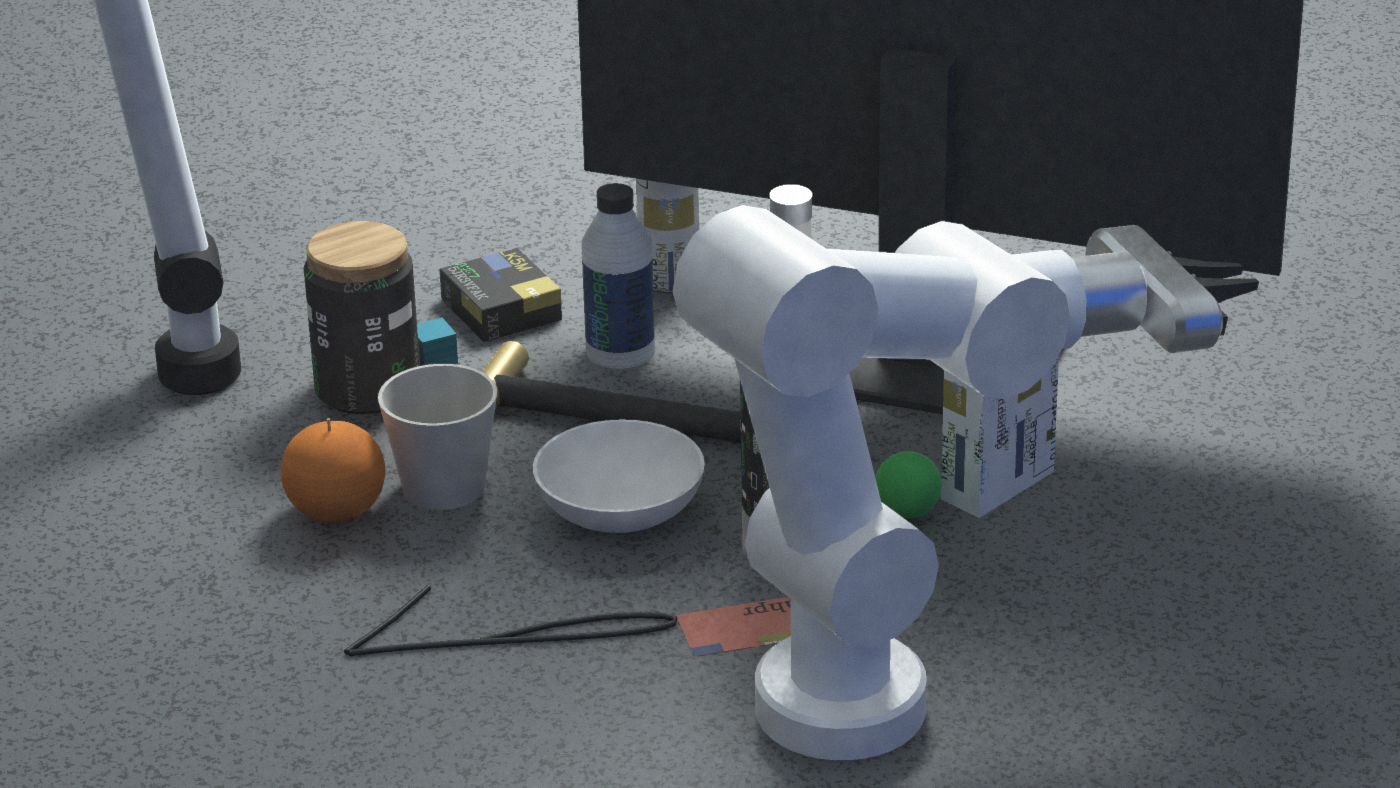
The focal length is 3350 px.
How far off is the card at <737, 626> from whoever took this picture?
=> 2.45 meters
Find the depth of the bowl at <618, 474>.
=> 2.62 meters
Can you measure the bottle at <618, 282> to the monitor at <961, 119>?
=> 0.31 meters
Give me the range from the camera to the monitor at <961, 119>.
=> 2.65 meters
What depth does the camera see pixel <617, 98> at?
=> 2.75 meters
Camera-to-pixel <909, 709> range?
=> 2.31 meters
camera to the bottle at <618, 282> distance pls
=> 2.73 meters
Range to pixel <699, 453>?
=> 2.58 meters
